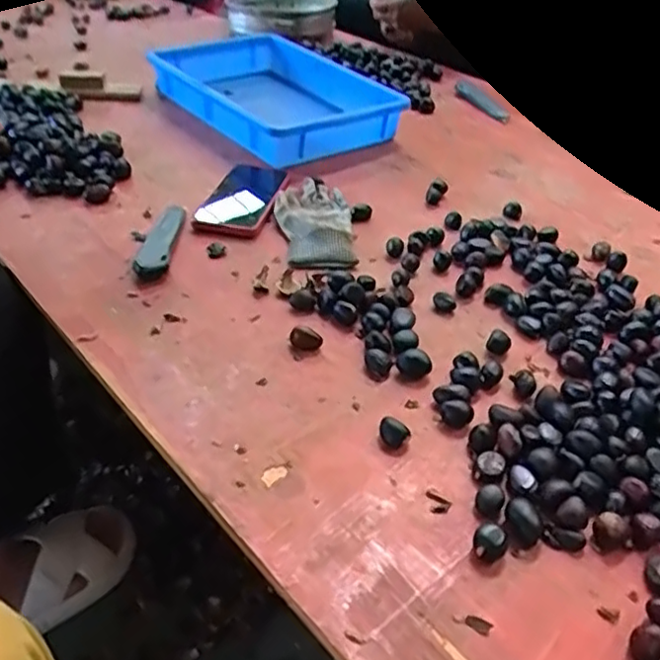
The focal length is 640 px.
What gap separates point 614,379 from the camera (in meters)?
0.551

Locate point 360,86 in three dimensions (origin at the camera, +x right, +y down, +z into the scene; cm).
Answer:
(4.8, -39.0, 102.8)

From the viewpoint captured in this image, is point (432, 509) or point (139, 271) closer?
point (432, 509)

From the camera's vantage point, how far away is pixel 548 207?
828mm

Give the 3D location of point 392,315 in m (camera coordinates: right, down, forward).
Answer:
(0.059, -0.013, 0.605)

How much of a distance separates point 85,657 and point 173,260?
0.500 m

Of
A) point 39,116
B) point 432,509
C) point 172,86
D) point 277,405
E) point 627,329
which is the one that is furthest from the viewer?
point 172,86

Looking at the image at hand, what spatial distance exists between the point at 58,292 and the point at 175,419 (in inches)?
8.01

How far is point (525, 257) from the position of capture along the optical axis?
70.7 centimetres

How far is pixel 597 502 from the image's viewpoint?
446 mm

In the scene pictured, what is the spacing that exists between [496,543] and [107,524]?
574 millimetres

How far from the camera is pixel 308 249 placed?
695 mm

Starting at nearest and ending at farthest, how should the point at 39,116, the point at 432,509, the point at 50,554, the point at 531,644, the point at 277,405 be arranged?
the point at 531,644 < the point at 432,509 < the point at 277,405 < the point at 50,554 < the point at 39,116

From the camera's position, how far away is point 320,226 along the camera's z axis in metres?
0.727

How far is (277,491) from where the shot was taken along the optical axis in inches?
17.94

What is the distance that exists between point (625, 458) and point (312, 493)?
0.768 ft

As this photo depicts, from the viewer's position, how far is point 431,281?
2.239 ft

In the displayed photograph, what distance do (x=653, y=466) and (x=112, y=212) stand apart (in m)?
0.612

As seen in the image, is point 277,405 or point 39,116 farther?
point 39,116

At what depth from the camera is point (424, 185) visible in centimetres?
86.8

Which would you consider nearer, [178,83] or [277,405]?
[277,405]

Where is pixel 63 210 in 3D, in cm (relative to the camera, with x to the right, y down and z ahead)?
(-31.4, -14.0, 75.7)

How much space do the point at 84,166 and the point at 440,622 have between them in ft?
2.163
